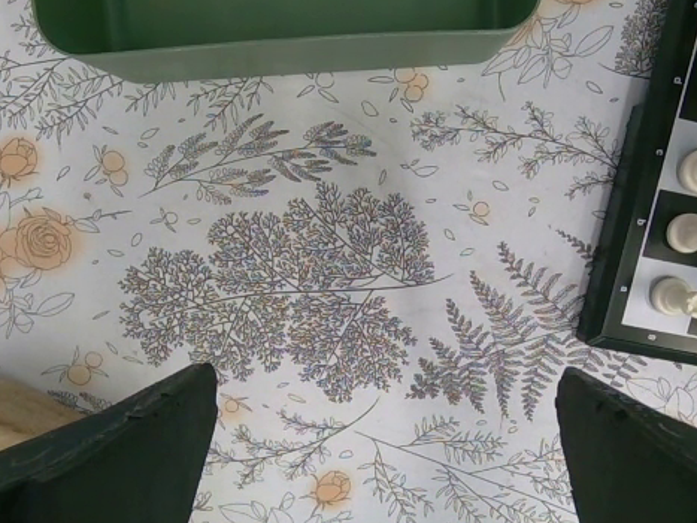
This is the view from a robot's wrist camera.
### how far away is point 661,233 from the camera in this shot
260 millimetres.

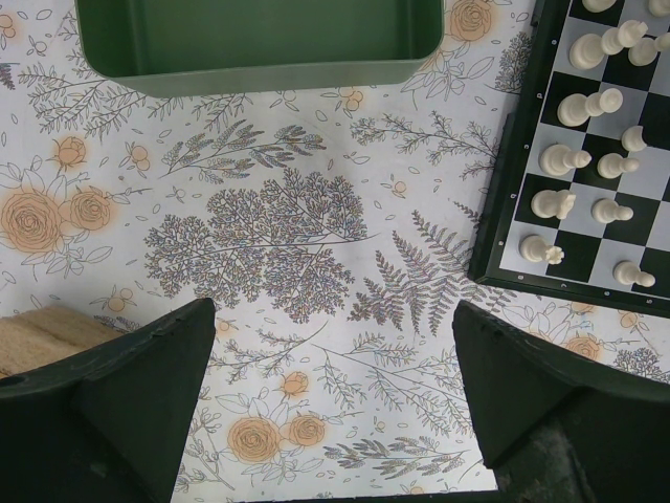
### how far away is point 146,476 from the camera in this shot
97 millimetres.

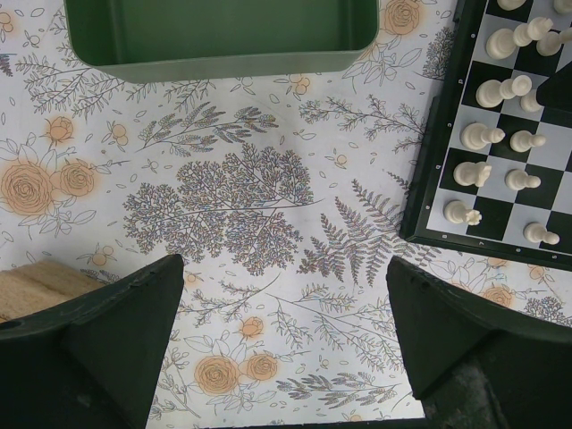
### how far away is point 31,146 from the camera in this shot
269 millimetres.

